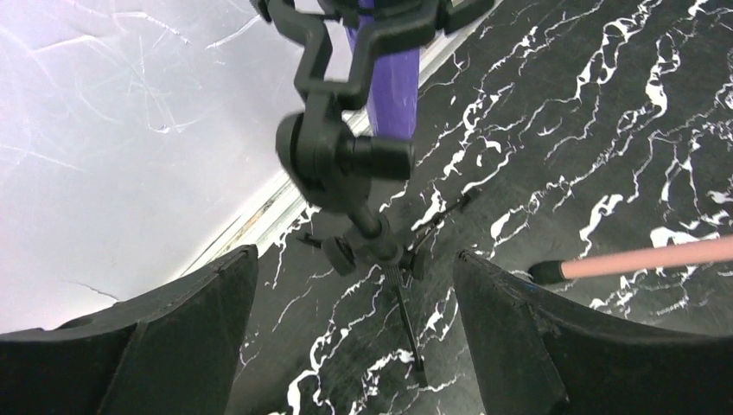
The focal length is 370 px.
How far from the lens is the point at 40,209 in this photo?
243 millimetres

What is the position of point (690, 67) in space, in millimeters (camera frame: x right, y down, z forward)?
(303, -132, 338)

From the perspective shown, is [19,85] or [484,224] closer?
[19,85]

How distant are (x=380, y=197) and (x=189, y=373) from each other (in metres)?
0.279

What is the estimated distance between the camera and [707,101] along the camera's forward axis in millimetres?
328

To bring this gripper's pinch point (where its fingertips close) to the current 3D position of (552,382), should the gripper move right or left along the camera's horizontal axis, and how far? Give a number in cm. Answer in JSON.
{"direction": "right", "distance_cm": 4.1}

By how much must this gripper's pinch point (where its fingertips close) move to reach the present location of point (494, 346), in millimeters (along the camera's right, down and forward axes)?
(41, 21, -44)

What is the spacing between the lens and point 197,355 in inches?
3.77

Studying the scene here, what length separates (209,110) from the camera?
289mm

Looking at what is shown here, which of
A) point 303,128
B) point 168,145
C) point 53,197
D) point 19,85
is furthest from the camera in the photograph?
point 168,145

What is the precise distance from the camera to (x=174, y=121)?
27.3 centimetres

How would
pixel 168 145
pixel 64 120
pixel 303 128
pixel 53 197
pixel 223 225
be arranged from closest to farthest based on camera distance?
pixel 303 128 → pixel 64 120 → pixel 53 197 → pixel 168 145 → pixel 223 225

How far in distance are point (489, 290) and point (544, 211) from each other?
0.252 metres

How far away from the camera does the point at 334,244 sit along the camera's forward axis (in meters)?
0.187

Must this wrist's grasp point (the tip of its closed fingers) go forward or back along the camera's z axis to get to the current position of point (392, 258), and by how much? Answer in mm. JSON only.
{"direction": "forward", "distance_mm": 93}

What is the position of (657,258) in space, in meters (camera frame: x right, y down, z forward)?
(0.188, 0.030, 0.233)

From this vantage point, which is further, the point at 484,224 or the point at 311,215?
the point at 311,215

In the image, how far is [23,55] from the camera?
0.183 meters

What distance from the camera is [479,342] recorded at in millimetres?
117

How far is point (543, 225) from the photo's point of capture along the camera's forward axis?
0.324 meters

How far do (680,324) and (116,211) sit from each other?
44.8cm

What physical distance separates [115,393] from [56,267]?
11.55 inches

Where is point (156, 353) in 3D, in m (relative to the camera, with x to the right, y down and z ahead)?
(-0.042, 0.029, 0.076)

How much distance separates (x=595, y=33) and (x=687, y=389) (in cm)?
41.9

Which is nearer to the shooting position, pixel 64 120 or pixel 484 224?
pixel 64 120

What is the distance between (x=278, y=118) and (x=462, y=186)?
0.184m

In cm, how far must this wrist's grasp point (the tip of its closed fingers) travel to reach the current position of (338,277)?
20.1
